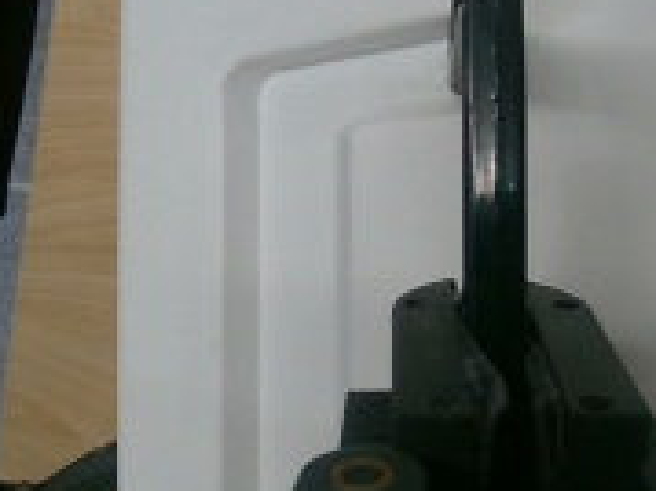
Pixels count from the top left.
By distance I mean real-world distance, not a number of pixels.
Measure how far the spot at pixel [42, 163] and the spot at pixel [500, 137] are from each other.
About 16 inches.
How far does the camera sit from the spot at pixel [16, 320]?
Approximately 18 inches.
Measure how far the spot at pixel [331, 485] and the spot at pixel [89, 327] are from each other.
About 15 inches.
What's the range from the camera to the spot at pixel [45, 122]?
I'd say 18 inches.
depth check: the spot at pixel [89, 327] vs the spot at pixel [500, 137], which is farther
The spot at pixel [89, 327] is more distant.
